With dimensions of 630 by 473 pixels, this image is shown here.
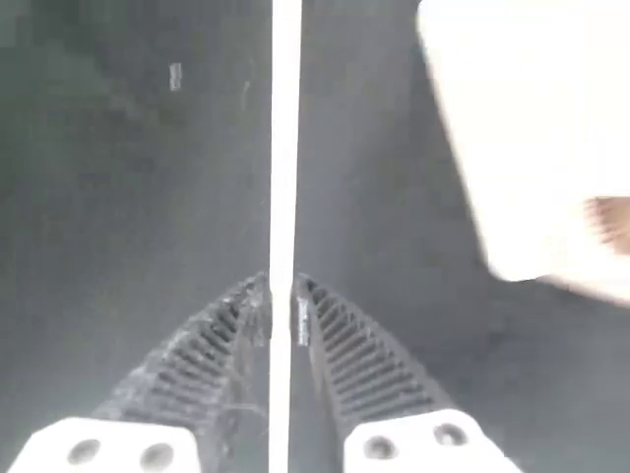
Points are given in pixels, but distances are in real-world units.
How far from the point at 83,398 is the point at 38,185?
9.2cm

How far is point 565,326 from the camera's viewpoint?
0.773 ft

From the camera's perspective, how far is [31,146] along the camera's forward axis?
18.2 centimetres

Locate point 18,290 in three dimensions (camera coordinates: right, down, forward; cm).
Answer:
(-12.1, 2.5, 18.6)

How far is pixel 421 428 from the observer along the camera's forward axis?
80 mm

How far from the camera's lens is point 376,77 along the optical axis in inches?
8.10

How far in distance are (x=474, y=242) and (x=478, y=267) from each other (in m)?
0.013

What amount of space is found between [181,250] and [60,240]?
4.9 cm

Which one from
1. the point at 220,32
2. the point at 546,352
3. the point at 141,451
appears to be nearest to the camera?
the point at 141,451

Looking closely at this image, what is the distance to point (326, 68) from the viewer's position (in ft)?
0.657

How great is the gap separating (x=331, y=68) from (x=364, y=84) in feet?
0.056

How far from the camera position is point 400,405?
3.47 inches

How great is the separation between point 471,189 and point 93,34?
18.0 centimetres

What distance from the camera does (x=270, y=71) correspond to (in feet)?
0.642

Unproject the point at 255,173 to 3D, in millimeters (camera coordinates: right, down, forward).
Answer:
(-24, -25, 199)

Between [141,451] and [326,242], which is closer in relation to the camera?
[141,451]

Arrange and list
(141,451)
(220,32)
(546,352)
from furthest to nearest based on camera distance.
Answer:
1. (546,352)
2. (220,32)
3. (141,451)

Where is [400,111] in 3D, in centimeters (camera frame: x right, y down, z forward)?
(4.3, -5.5, 20.9)

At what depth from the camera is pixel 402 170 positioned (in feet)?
0.696

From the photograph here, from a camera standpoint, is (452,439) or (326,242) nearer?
(452,439)

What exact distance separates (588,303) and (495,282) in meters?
0.056

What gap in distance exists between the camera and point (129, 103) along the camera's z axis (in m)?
0.187

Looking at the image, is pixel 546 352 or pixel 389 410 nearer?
pixel 389 410
